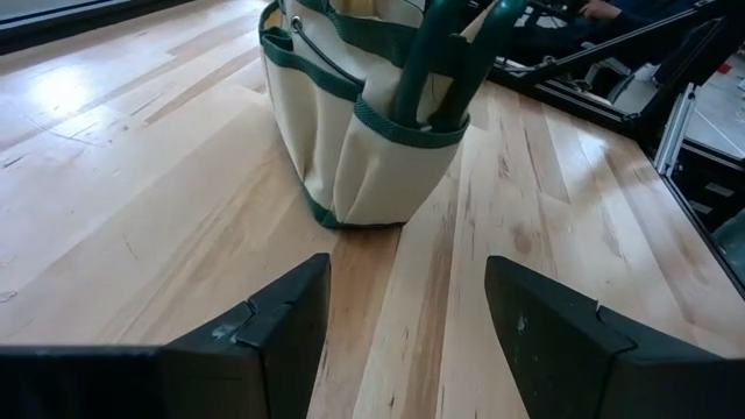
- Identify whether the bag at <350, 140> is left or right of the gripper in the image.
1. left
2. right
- 1.
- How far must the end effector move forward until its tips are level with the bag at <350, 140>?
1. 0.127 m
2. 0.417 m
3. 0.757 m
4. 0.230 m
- 1.
